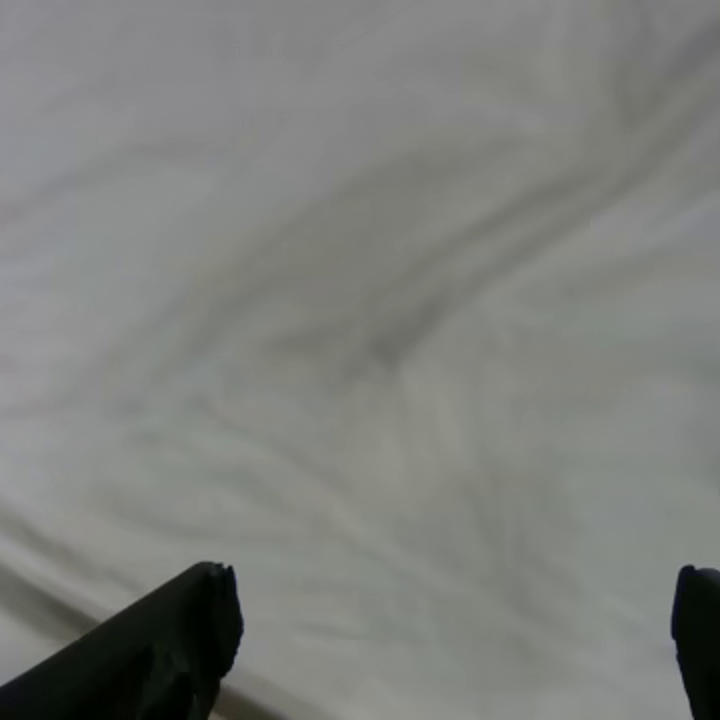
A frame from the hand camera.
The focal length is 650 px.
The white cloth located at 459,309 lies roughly 9.8 cm from the fingertips.
